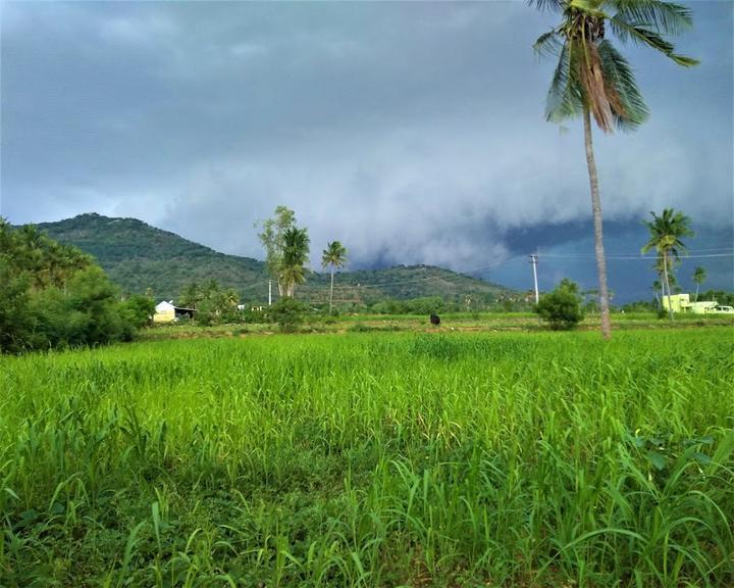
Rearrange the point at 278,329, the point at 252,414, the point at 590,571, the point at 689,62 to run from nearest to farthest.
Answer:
the point at 590,571, the point at 252,414, the point at 689,62, the point at 278,329

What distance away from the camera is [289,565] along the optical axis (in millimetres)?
2076

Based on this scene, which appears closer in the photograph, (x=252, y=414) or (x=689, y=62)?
(x=252, y=414)

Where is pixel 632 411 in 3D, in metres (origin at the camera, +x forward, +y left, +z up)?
(4.08, -2.48, -1.10)

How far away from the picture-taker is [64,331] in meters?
14.4

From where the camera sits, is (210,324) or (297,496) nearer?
(297,496)

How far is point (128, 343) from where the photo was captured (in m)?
16.5

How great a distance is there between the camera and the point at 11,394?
492cm

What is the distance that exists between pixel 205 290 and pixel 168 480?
213 feet

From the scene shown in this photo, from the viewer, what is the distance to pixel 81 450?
3061 millimetres

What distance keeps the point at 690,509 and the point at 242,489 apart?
8.89 feet

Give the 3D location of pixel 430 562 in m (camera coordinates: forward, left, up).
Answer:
(2.04, -0.30, -1.25)

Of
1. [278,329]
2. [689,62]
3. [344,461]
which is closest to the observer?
[344,461]

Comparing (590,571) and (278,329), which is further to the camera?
(278,329)

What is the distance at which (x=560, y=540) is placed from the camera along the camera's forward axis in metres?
2.04

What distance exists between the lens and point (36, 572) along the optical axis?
1.98 meters

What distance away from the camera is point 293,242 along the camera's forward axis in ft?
138

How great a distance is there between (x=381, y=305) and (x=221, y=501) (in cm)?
4956

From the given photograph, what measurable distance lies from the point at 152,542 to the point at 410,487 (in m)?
1.44

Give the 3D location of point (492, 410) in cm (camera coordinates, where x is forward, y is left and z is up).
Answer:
(383, -110, -102)

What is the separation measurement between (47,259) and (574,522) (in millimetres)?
42924

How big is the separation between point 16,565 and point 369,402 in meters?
2.84

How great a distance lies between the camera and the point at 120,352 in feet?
36.5
